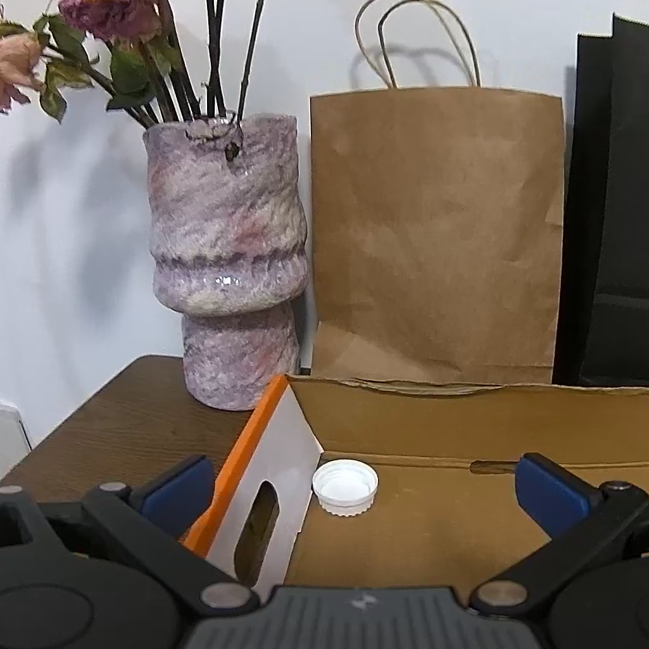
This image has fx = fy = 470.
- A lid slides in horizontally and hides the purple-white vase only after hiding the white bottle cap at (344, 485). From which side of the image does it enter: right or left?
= right
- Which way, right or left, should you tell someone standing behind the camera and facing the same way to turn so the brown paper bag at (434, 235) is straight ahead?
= right
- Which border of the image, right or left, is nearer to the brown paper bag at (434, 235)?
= right
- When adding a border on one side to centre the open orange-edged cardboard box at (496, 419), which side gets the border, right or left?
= right
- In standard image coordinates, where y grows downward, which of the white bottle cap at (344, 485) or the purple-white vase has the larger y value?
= the white bottle cap
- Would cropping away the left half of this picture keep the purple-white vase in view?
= no
